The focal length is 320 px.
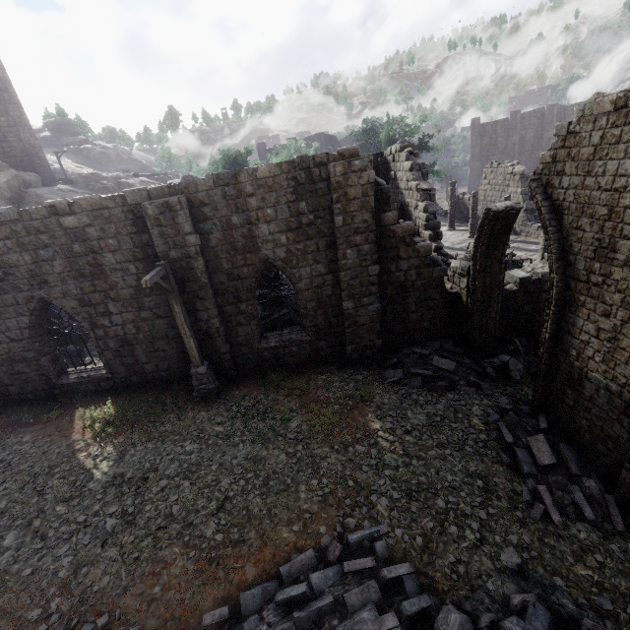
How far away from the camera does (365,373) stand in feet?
37.9

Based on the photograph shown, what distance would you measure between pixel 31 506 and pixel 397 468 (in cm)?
893

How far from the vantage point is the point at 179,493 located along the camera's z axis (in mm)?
7613

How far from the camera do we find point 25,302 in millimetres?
10336

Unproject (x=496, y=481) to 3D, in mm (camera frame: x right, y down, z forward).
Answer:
(4196, 3855, 7277)

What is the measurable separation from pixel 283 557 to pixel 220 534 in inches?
57.2

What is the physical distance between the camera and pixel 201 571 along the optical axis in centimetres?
612

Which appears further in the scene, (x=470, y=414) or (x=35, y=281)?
(x=35, y=281)

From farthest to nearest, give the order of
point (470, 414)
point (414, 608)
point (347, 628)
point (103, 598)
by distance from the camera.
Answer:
point (470, 414) > point (103, 598) > point (414, 608) > point (347, 628)

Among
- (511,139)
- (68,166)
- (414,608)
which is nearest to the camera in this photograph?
(414,608)

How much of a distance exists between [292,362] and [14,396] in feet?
34.1

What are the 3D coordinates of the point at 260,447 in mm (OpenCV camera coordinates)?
(-1511, 3661, 8711)

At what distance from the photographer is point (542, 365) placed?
7.87 meters

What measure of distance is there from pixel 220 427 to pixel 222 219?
21.0ft

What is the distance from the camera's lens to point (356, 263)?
10.4 metres

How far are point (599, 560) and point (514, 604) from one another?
82.0 inches

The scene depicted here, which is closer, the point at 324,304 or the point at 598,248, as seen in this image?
the point at 598,248

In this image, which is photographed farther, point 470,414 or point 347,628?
point 470,414

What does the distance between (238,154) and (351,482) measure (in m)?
40.0

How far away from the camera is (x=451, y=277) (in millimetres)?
12031

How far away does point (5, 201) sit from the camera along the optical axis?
2872 cm

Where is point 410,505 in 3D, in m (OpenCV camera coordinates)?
(2.13, 4.22, 6.98)

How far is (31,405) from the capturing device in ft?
37.5
